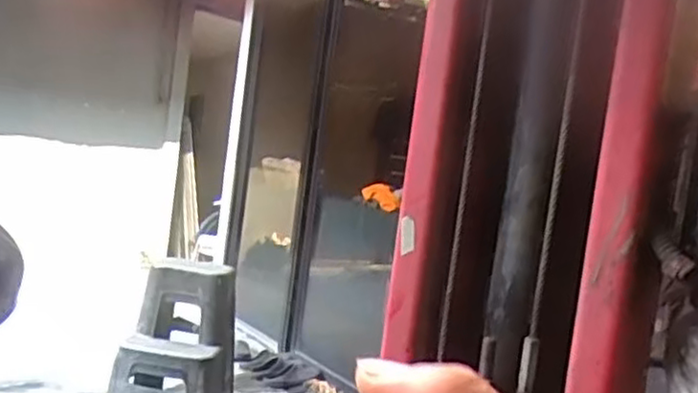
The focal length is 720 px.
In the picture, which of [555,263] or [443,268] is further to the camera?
[443,268]

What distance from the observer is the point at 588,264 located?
76.8 centimetres

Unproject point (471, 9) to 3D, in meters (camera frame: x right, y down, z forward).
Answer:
(0.146, -0.223, 0.874)

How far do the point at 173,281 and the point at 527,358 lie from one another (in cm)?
202.5

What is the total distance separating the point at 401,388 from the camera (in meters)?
0.204

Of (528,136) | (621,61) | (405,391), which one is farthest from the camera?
(528,136)

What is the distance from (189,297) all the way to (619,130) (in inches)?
86.17

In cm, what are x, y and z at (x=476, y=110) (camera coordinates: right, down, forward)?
(14.7, -9.9, 84.5)

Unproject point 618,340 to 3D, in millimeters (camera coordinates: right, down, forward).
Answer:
(278, 150, 757)

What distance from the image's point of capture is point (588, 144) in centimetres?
79.4

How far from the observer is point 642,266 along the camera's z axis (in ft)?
2.547

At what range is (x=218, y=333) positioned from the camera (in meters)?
2.718

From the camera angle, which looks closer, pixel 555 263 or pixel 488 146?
pixel 555 263

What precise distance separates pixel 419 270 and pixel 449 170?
0.126 m

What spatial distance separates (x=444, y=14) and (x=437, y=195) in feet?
0.696

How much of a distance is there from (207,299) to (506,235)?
197.3 centimetres

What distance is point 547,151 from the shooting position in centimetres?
82.6

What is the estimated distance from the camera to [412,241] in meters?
0.869

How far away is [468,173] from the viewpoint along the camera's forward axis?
85.6cm

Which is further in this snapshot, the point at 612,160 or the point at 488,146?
the point at 488,146

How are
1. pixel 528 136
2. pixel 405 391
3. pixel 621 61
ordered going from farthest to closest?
pixel 528 136
pixel 621 61
pixel 405 391

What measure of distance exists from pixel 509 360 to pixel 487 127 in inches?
10.73

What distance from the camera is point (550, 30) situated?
79.5cm
